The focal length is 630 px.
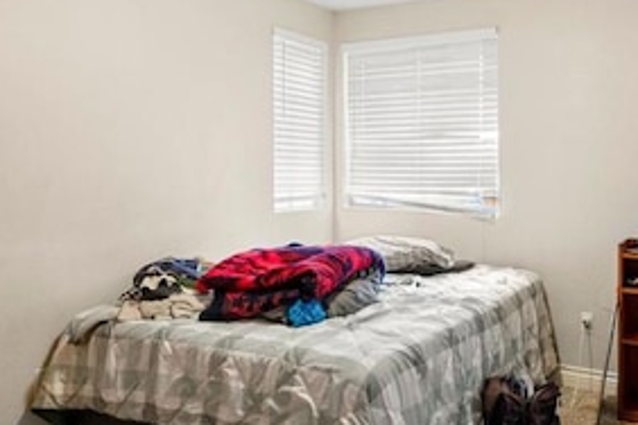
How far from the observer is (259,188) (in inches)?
154

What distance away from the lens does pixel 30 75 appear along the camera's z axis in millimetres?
2760

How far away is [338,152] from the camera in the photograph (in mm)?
4507

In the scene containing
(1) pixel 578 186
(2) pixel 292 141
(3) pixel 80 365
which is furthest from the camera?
(2) pixel 292 141

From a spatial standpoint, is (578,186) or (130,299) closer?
(130,299)

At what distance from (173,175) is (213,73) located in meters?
0.63

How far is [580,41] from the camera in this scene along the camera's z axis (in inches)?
137

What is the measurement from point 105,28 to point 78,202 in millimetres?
803

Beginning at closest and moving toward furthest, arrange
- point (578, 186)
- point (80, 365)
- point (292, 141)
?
point (80, 365)
point (578, 186)
point (292, 141)

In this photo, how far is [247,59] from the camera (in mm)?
3780

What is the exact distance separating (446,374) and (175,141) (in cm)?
185

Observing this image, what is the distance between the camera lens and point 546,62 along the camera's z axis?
3.60 m

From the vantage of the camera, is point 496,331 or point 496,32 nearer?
point 496,331

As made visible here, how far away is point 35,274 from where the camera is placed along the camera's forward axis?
281cm

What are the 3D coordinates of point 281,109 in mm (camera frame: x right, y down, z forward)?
(-210, -659, 4074)

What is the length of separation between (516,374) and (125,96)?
2.22m

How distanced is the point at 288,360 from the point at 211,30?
6.82 ft

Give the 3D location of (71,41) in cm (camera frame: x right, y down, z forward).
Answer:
(-104, -74, 290)

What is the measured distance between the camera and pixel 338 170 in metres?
4.53

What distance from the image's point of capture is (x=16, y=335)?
2.77m

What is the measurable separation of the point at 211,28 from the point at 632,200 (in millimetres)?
2527

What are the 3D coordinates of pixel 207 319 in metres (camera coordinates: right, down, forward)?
(-0.43, 0.43, 2.64)
